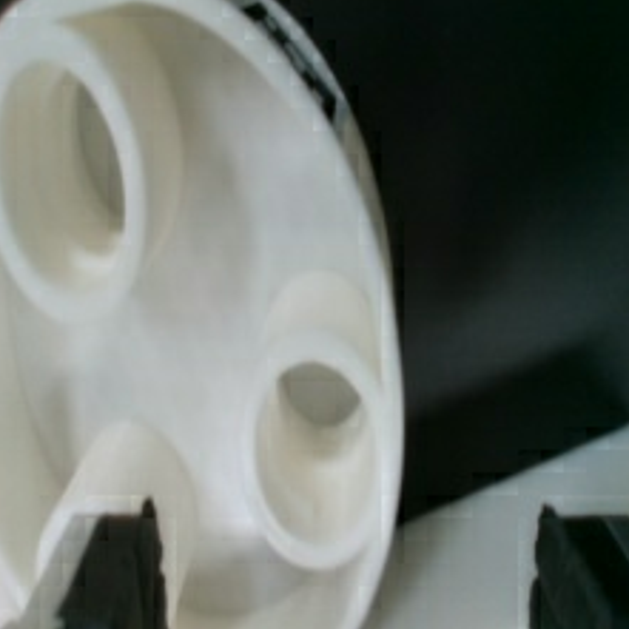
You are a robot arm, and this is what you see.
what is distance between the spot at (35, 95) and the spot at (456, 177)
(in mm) 89 millimetres.
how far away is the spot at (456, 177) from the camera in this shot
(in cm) 10 centimetres.
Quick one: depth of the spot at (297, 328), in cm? 9 centimetres.
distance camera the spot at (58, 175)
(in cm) 10 centimetres.
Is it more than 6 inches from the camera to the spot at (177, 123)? No.
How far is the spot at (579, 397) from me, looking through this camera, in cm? 11 centimetres.
